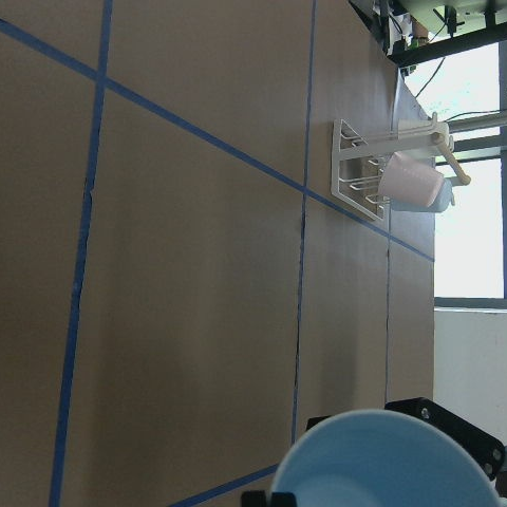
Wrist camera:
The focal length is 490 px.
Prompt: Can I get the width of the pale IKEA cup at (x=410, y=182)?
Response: about 8.8 cm

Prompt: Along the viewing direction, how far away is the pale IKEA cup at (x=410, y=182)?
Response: about 77.1 cm

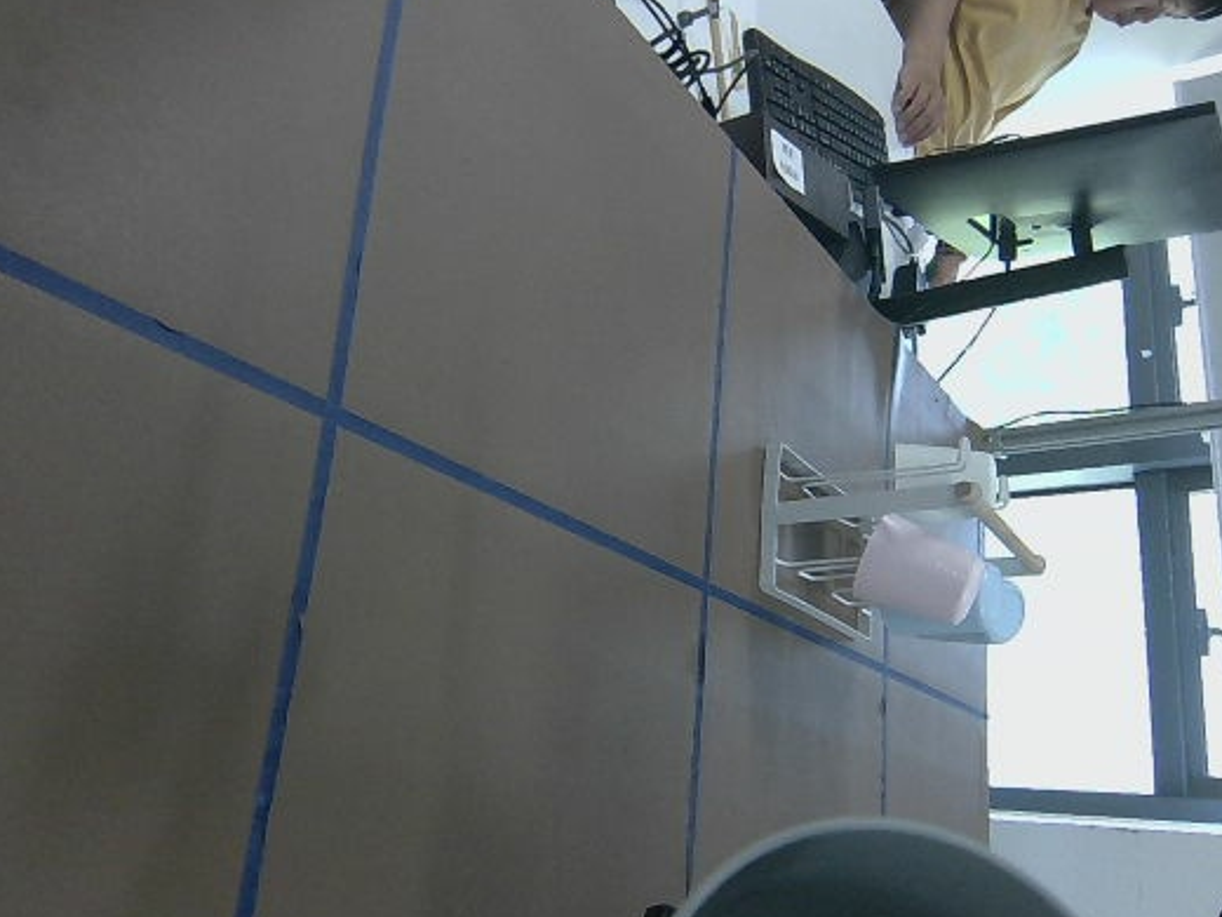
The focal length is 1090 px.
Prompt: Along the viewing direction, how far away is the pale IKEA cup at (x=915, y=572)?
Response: about 86.1 cm

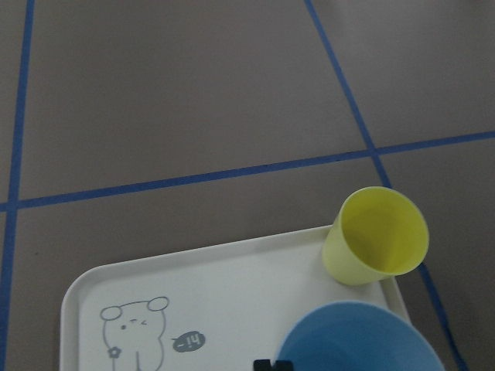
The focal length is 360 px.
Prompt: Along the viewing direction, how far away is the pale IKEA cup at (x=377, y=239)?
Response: about 35.6 cm

